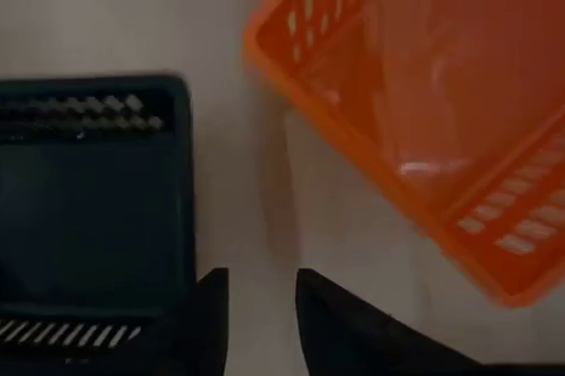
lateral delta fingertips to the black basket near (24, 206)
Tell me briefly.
Just about 110 millimetres to the left.
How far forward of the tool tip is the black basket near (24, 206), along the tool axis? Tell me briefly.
Still 81 millimetres.
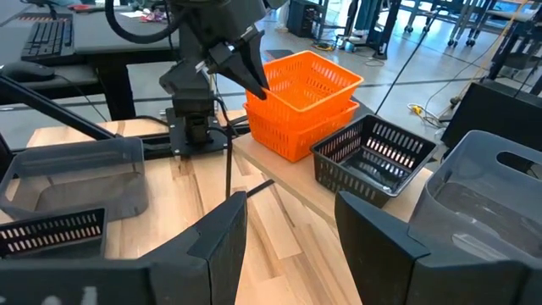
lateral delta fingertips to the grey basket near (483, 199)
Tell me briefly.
Just about 282 millimetres to the right.
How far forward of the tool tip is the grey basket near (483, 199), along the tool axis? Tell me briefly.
Still 230 millimetres.
